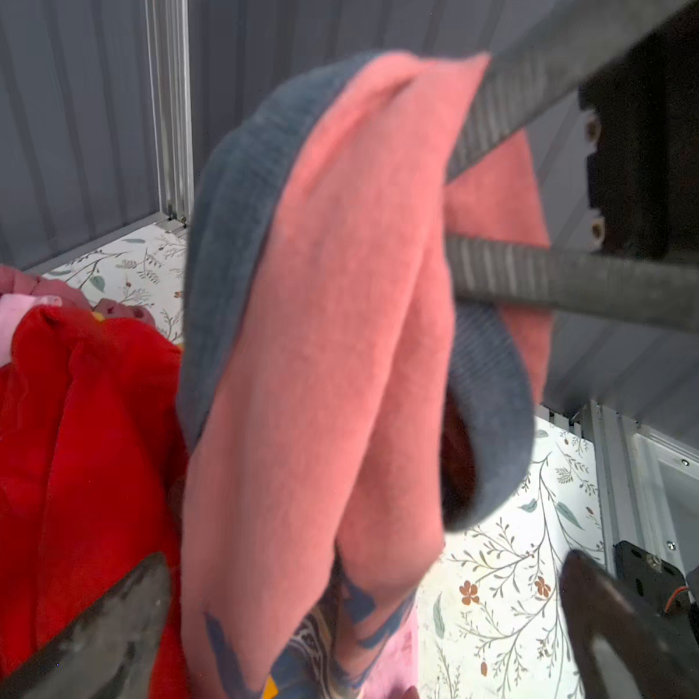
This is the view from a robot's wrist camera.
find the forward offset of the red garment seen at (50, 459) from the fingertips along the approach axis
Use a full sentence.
Only counting the approach direction, the red garment seen at (50, 459) is forward of the fingertip plane by 3.1in.
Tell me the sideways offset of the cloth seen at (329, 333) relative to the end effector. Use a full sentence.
The arm's lateral step to align the jaws with the cloth seen at (329, 333) is 0.2in left.
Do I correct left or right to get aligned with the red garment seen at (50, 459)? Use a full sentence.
To grasp the red garment seen at (50, 459), the jaws have to slide left.
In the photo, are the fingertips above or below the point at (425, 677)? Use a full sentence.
The fingertips appear above the point at (425, 677) in the photo.
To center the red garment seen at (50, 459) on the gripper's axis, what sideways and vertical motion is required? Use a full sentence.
In gripper coordinates, pointing the fingers straight at the red garment seen at (50, 459) calls for a shift of 5.6in left and 1.4in down.
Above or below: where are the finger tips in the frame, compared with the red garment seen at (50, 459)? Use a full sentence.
The finger tips appear below the red garment seen at (50, 459) in the frame.
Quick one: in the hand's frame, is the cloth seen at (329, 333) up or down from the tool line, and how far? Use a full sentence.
Viewed through the wrist-mounted camera, the cloth seen at (329, 333) is displaced vertically from the gripper's boresight by 2.4in up.
